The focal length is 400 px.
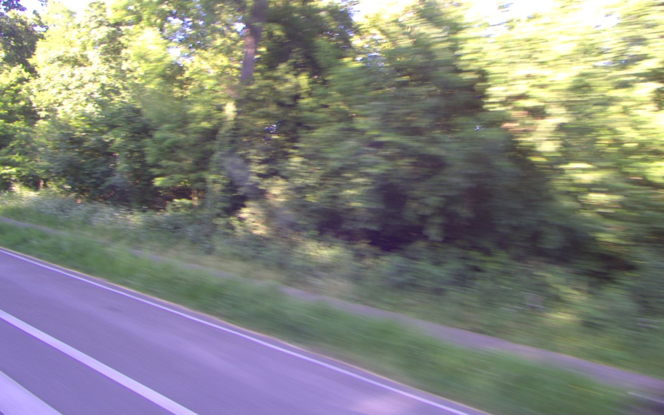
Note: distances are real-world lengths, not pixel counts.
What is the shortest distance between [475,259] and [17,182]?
2458 cm

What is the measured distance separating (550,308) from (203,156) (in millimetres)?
12315

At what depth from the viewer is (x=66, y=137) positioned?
1745 cm

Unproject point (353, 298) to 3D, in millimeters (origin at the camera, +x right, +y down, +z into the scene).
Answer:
(470, 1929, 8711)

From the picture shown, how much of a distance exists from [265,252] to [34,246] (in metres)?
5.45

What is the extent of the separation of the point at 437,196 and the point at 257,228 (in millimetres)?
6747

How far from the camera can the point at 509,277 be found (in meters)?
8.61

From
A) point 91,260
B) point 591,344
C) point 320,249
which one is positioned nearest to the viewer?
point 591,344

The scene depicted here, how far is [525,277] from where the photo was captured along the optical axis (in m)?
8.61

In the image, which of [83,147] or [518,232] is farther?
[83,147]

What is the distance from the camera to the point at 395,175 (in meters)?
8.84

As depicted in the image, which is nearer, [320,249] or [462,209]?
[462,209]

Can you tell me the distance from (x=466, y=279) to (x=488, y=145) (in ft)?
11.6

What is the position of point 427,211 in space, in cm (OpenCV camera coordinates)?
(210, 8, 882)

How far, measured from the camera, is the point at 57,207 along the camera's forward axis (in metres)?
17.2

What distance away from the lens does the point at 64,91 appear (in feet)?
86.6

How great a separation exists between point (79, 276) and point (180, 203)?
8.84 metres

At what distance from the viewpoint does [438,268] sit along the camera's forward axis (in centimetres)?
936

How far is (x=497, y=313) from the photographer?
7.68 meters

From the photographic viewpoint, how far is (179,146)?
14.6m

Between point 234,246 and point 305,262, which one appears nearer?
point 305,262

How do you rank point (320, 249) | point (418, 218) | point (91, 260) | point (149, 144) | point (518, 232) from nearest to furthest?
1. point (91, 260)
2. point (518, 232)
3. point (418, 218)
4. point (320, 249)
5. point (149, 144)

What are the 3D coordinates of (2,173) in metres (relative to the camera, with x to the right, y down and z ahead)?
(-18.84, -1.84, 22.91)
